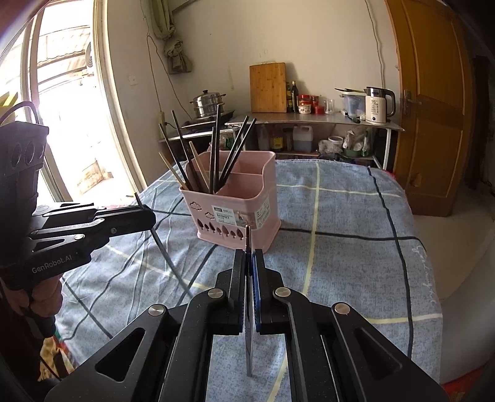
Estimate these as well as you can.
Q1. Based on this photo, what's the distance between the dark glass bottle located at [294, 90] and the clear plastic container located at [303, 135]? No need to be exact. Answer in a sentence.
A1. As the crow flies, the dark glass bottle located at [294, 90] to the clear plastic container located at [303, 135] is 15 inches.

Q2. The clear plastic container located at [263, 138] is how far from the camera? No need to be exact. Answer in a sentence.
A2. Judging by eye, the clear plastic container located at [263, 138] is 59 inches from the camera.

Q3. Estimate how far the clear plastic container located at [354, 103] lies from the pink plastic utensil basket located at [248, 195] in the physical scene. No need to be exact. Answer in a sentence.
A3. The 3D distance between the pink plastic utensil basket located at [248, 195] and the clear plastic container located at [354, 103] comes to 50 inches.

